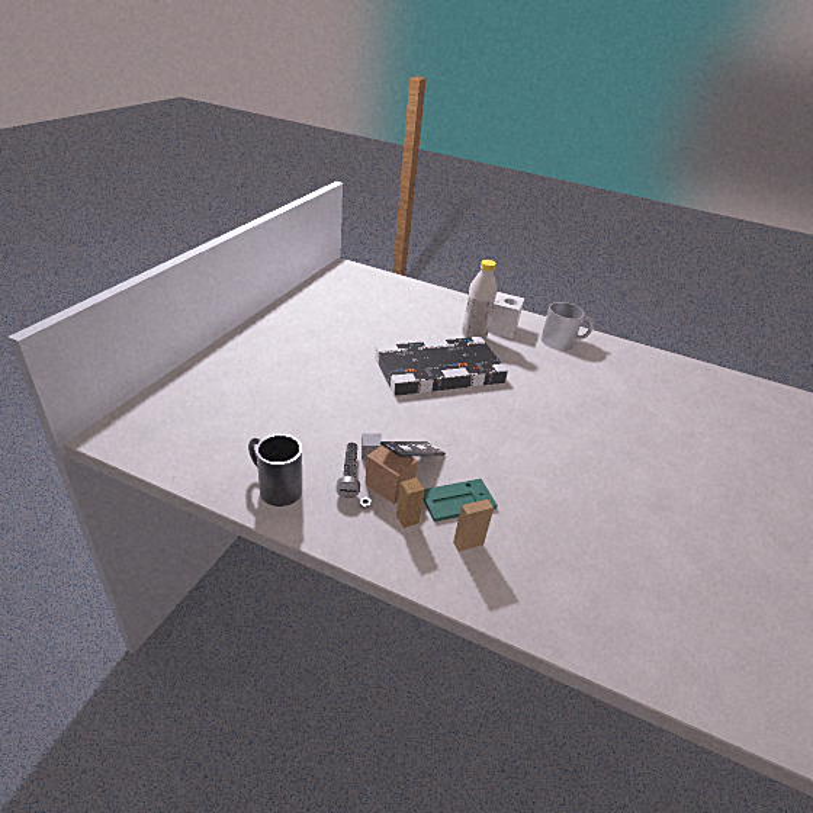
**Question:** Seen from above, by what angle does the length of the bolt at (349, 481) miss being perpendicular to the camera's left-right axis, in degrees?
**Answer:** 5°

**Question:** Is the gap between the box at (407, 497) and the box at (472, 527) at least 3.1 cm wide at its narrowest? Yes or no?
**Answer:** Yes

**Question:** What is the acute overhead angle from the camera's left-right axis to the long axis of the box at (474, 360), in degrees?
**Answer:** 18°

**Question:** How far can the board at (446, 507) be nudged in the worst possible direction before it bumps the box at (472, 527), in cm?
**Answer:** 4.2 cm

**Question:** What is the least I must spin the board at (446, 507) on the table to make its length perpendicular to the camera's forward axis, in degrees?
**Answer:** 19°

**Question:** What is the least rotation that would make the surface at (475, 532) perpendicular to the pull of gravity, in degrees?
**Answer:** 90°

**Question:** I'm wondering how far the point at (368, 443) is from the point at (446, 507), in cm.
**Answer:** 17.2 cm

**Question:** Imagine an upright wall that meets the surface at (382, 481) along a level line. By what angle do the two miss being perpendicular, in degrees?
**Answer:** 90°

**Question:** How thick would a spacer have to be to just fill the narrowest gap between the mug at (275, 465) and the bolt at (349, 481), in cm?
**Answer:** 5.2 cm

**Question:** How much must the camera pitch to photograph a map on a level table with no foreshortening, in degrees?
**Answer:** 52°

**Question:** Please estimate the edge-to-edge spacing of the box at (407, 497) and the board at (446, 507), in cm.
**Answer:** 2.3 cm

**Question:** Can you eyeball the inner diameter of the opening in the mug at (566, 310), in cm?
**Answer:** 7.6 cm

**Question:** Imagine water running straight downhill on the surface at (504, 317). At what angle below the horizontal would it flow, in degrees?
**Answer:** 90°

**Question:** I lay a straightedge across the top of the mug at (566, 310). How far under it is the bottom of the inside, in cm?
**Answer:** 7.9 cm

